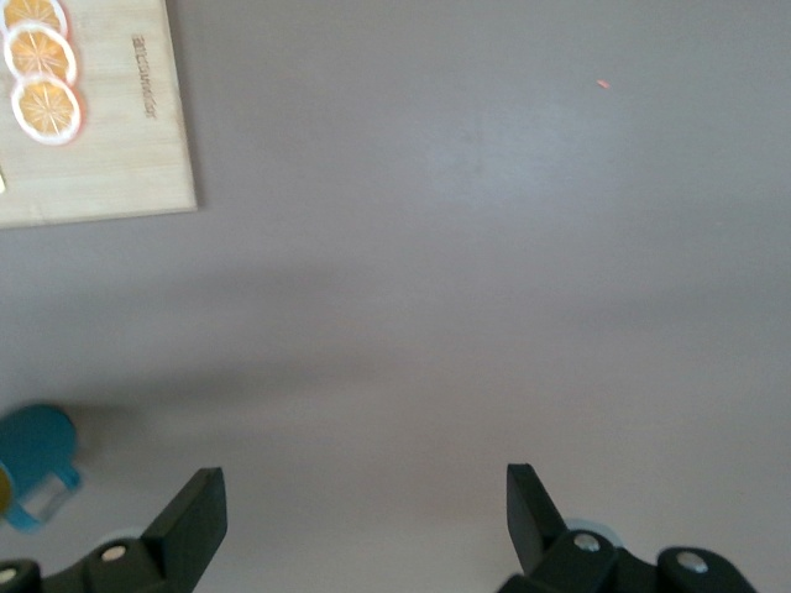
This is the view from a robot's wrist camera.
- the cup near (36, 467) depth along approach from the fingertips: 27 cm
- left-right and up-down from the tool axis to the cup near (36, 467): 32 cm left; 13 cm down
